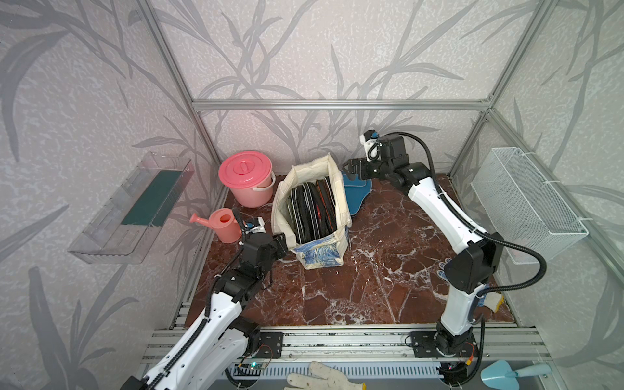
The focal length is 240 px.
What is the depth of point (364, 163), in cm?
72.5
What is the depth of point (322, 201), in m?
0.920
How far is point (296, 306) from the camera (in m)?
0.828
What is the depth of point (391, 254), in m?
0.952
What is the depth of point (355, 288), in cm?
86.9
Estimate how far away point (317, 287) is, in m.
0.873
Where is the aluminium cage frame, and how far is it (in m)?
(220, 180), 0.964 m
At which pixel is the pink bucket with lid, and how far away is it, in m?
(250, 176), 0.974 m
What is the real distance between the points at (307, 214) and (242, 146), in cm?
51.4
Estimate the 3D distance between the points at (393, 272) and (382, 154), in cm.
48.8
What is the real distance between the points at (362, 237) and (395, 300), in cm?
26.8
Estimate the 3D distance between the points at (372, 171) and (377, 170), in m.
0.021
